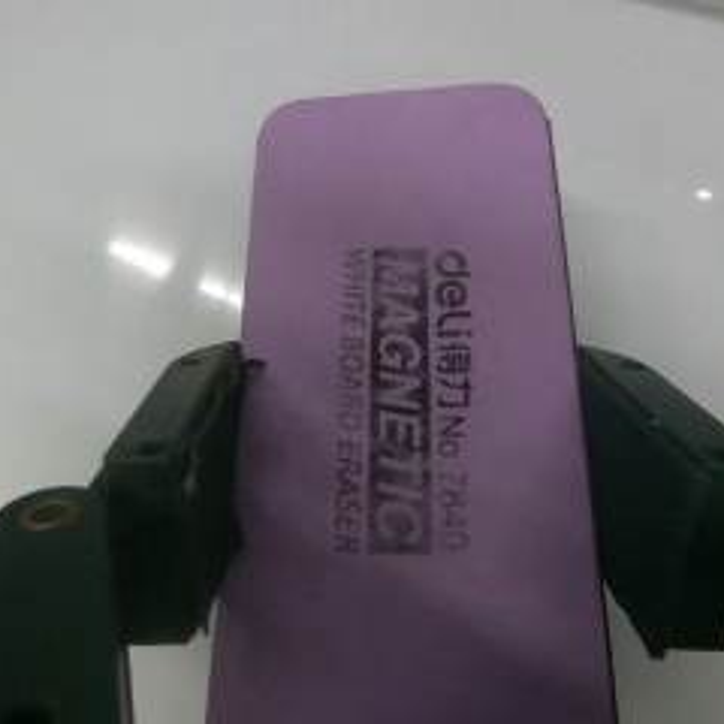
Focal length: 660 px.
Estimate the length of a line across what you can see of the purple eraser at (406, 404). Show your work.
True size ~ 4.3 cm
Edge pixels: (245, 404), (577, 404)
Apparent size = 577 - 245 = 332 px
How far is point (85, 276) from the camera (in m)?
0.155
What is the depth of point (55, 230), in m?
0.161
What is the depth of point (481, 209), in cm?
9.2
